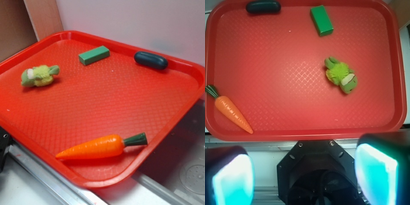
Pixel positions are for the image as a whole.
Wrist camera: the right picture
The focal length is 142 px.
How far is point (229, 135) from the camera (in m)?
0.264
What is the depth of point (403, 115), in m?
0.275
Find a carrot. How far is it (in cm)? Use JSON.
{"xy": [230, 111], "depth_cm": 25.6}
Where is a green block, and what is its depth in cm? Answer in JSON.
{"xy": [321, 20], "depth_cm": 28.0}
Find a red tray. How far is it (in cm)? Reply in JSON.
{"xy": [304, 133], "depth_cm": 27.0}
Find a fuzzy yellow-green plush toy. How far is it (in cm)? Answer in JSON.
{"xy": [341, 76], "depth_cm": 25.4}
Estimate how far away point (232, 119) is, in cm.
25.8
